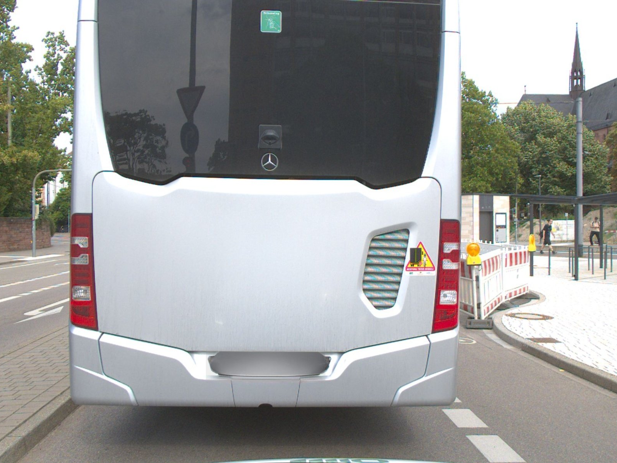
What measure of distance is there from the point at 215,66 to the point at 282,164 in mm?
694

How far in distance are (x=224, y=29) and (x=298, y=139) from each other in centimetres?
78

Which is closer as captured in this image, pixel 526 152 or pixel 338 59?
pixel 338 59

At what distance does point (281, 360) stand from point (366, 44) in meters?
1.93

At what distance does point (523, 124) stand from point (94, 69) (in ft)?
265

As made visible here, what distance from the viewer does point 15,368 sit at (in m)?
6.33

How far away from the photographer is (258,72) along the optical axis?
3.80 meters

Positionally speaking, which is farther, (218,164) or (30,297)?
(30,297)

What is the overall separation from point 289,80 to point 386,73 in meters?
0.59

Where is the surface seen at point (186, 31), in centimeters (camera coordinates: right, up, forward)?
(-76, 118, 387)

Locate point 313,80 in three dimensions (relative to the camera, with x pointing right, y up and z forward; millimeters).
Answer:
(32, 872, 3770)

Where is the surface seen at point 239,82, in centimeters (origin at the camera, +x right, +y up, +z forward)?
(-42, 87, 382)

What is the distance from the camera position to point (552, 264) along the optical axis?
81.0 feet

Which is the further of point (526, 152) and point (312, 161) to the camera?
point (526, 152)

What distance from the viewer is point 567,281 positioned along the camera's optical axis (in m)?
17.6

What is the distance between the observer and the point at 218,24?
12.5 ft

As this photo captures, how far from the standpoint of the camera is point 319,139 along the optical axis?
379cm

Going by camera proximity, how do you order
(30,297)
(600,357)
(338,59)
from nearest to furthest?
(338,59)
(600,357)
(30,297)

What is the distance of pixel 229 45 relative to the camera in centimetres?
370

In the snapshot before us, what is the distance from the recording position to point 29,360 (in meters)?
6.69

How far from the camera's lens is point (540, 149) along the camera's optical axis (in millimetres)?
77147

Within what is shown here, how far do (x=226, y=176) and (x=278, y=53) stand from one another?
792 millimetres

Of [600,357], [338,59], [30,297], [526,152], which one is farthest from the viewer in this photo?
[526,152]
